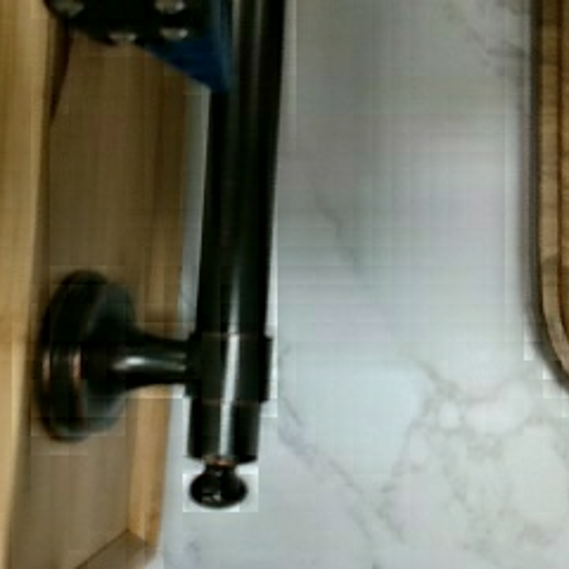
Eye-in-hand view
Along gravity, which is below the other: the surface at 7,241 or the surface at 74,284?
The surface at 74,284 is lower.

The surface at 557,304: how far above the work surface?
It's 1.7cm up.

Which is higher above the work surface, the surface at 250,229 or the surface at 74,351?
The surface at 74,351 is higher.

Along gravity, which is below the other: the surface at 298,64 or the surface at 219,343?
The surface at 298,64 is lower.

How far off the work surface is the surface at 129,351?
It's 9.9cm up.

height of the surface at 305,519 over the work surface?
It's 0.0cm up.

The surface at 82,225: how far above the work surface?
Its height is 9.0cm.

